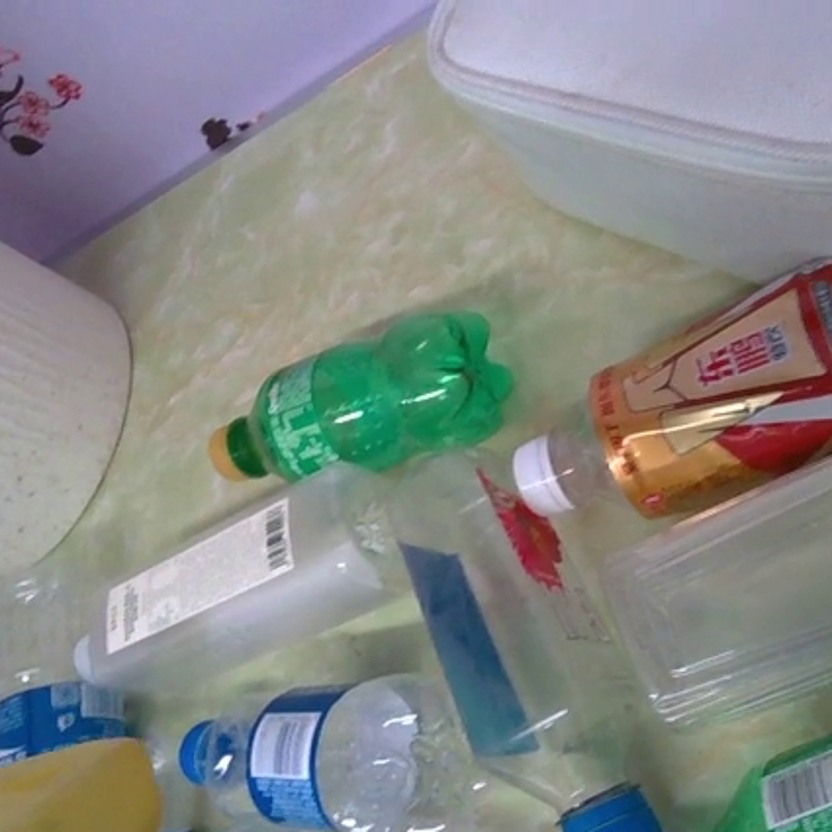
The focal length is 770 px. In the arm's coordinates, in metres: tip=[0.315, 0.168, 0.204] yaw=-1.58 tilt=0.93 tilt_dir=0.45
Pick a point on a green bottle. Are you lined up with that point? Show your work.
Green bottle: pixel (809, 825)
Where the gripper would land if it went straight down: (808, 759)
Error right in the picture ≈ -0.001 m
Error up in the picture ≈ -0.016 m
Picture right, in the arm's axes = (cos(yaw), sin(yaw)) = (cos(-1.58), sin(-1.58)) = (-0.009, -1.000)
Picture up, in the arm's axes = (-sin(yaw), cos(yaw)) = (1.000, -0.009)
Move = error right * picture right + error up * picture up = -0.001 * (-0.009, -1.000) + (-0.016) * (1.000, -0.009) = (-0.016, 0.001) m
New position = tip + move = (0.315, 0.168) + (-0.016, 0.001) = (0.299, 0.169) m
Length of the move = sqrt((-0.016)^2 + 0.001^2) = 0.016 m
Lined up (within 0.02 m)? 0.016 < 0.02, so yes
